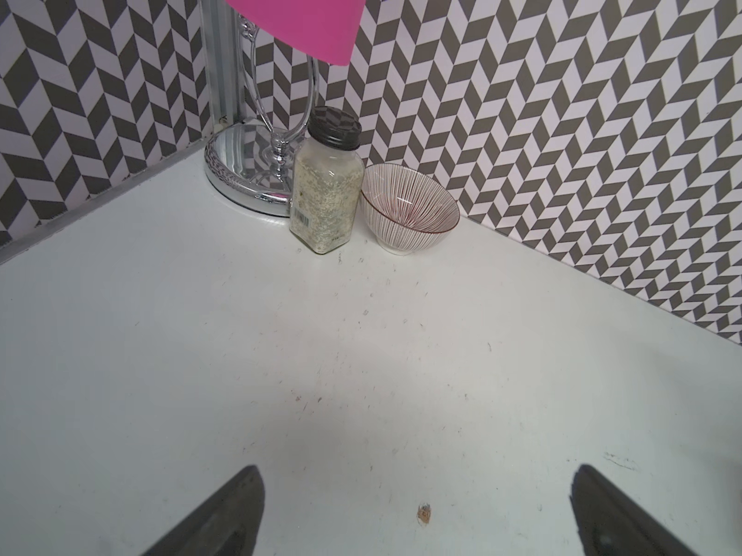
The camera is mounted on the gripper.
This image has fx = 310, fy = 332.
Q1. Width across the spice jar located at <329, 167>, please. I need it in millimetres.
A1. The spice jar located at <329, 167>: about 59 mm.

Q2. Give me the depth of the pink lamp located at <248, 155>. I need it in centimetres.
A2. The pink lamp located at <248, 155> sits about 35.3 cm away.

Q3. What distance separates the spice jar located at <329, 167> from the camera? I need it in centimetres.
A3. The spice jar located at <329, 167> sits about 25.9 cm away.

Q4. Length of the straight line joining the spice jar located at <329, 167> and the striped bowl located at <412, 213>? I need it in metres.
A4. Looks like 0.142 m.

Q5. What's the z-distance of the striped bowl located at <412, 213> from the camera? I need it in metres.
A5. Somewhere near 0.382 m.

